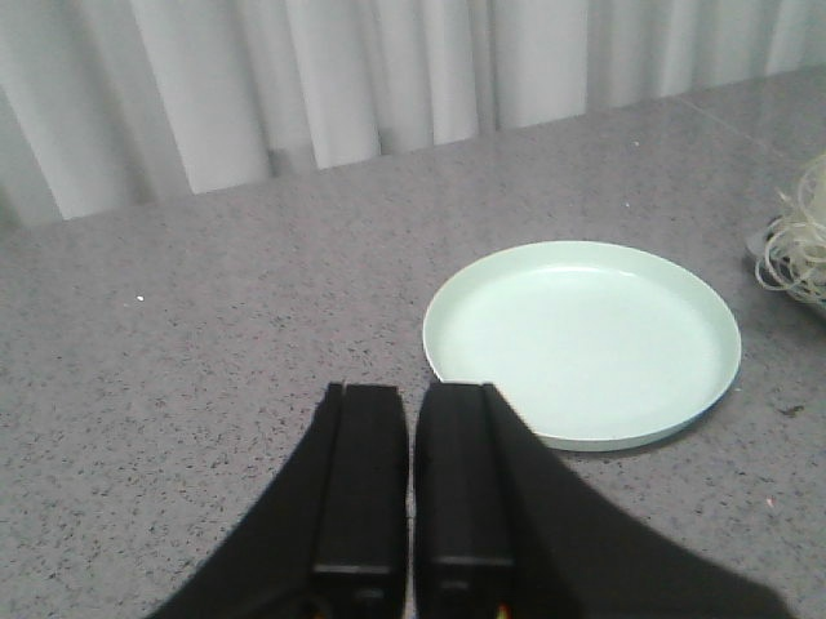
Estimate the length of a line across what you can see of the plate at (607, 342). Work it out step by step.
True size ~ 18.2 cm
Opposite edges: (467, 266), (704, 409)
Apparent size = sqrt((704 - 467)**2 + (409 - 266)**2) = 277 px
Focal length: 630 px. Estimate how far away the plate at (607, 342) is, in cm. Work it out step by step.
Depth = focal length * true size / apparent size = 630 * 18.2 / 277 = 41.4 cm
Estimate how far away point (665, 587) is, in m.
0.06
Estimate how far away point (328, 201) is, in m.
0.62
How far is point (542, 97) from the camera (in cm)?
69.5
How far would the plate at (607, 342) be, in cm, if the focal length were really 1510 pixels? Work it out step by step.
Depth = focal length * true size / apparent size = 1510 * 18.2 / 277 = 99.2 cm
